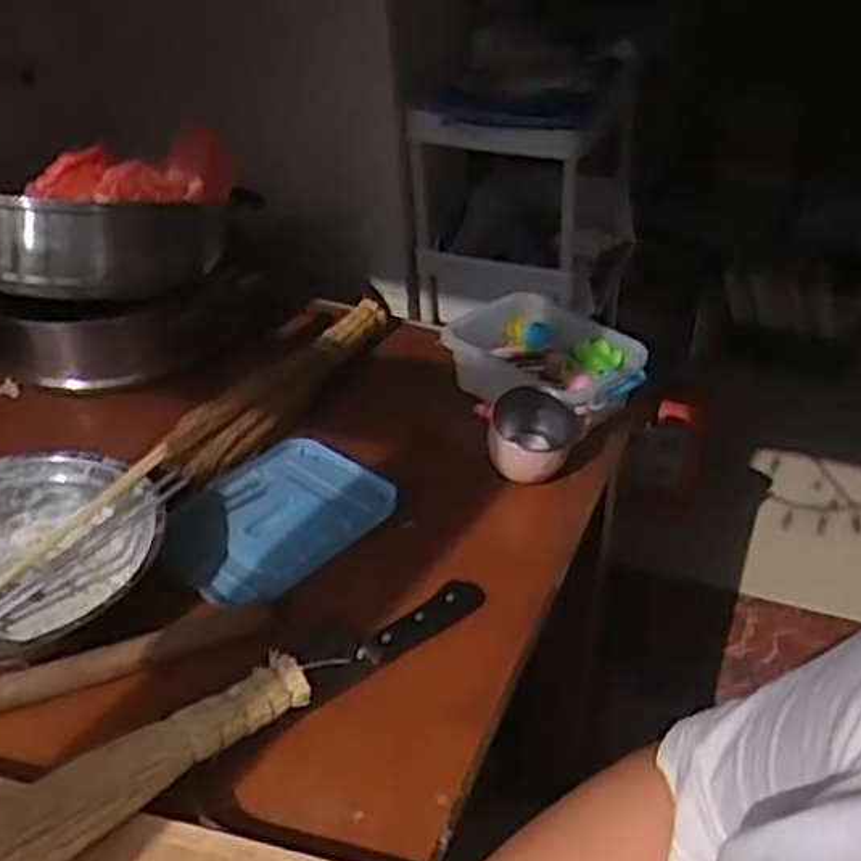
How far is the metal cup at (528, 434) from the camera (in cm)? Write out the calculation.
Edges: (531, 386), (531, 484)
Real size ≈ 9.6 cm
Apparent size = 484 − 386 = 98 px
Focal length ≈ 990 px
Distance = focal length × real size / apparent size = 990 × 9.6 / 98 = 97.0 cm
